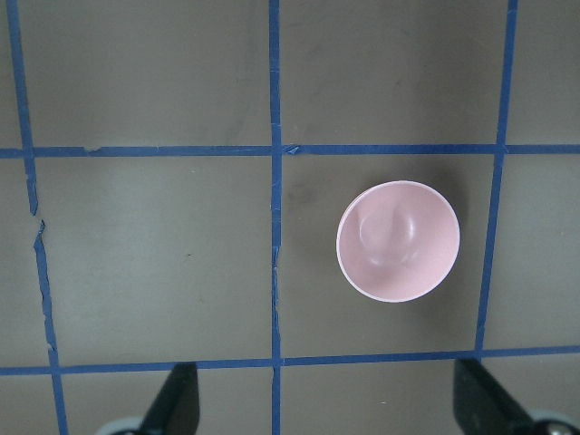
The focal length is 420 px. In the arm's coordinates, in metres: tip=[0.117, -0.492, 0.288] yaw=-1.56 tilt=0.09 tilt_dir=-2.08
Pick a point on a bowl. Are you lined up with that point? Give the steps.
Bowl: at (397, 237)
Going straight down, the gripper lands at: (284, 234)
Error right in the image: about 0.121 m
Error up in the image: about -0.007 m
Image right, in the arm's axes = (cos(yaw), sin(yaw)) = (cos(-1.56), sin(-1.56)) = (0.011, -1.000)
Image up, in the arm's axes = (-sin(yaw), cos(yaw)) = (1.000, 0.011)
Move = error right * image right + error up * image up = 0.121 * (0.011, -1.000) + (-0.007) * (1.000, 0.011) = (-0.006, -0.121) m
Target = tip + move = (0.117, -0.492) + (-0.006, -0.121) = (0.111, -0.613) m
Distance to move = sqrt((-0.006)^2 + (-0.121)^2) = 0.121 m
Lined up (within 0.02 m)? 0.121 >= 0.02, so no
